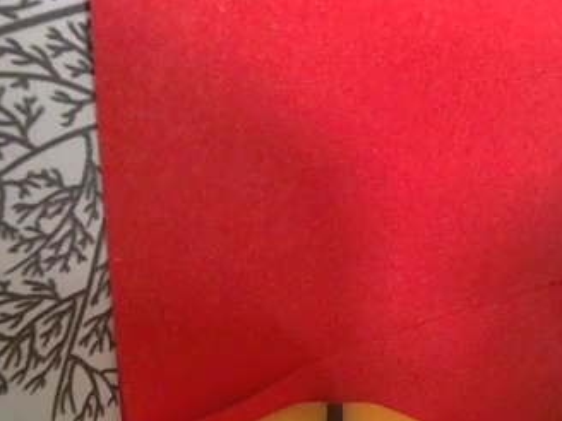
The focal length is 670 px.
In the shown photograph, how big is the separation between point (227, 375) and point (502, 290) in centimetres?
5.1

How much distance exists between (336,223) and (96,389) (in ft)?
0.114

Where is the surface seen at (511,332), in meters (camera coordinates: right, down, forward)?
(0.040, 0.021, 0.114)

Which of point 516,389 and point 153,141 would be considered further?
point 516,389

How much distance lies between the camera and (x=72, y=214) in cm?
6.8

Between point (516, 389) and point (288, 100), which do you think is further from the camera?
point (516, 389)

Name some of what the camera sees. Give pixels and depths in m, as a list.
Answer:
- red paper (367, 88): 0.084 m

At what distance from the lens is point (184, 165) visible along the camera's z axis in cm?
7.3

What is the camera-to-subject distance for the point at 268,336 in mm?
86

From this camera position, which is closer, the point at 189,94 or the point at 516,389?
the point at 189,94

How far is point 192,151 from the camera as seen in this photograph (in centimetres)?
7.3

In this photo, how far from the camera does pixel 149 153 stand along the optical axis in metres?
0.071

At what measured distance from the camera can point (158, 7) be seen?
2.63 inches

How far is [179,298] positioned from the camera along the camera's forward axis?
7.7 centimetres

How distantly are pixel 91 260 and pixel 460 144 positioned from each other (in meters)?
0.054

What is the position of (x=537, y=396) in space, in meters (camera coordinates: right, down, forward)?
(0.049, 0.035, 0.124)

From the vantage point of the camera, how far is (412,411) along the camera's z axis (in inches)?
4.14
